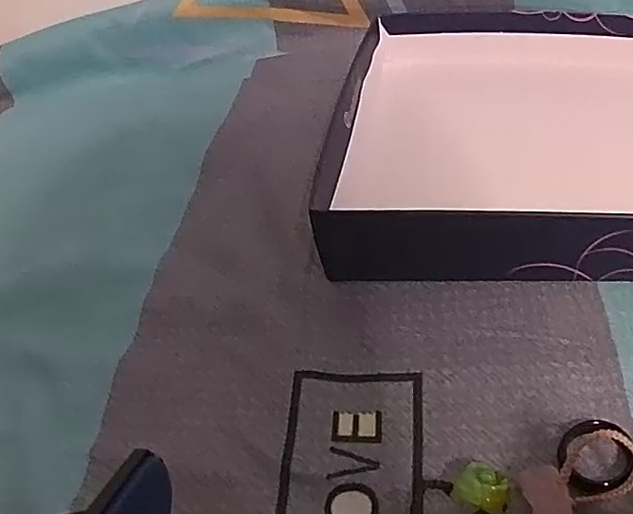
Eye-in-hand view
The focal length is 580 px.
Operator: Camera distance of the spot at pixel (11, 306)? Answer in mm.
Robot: 236 mm
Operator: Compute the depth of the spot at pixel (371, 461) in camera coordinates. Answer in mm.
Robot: 156 mm
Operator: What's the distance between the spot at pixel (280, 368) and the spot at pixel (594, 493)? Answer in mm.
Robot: 104 mm
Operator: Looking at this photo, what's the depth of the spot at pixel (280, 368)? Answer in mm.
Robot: 186 mm
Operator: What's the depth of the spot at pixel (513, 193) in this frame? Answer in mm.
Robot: 226 mm
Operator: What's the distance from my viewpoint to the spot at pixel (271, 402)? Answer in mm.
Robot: 177 mm
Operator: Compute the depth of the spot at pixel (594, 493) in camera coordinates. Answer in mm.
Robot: 133 mm
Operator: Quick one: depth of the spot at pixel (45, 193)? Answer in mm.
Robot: 302 mm
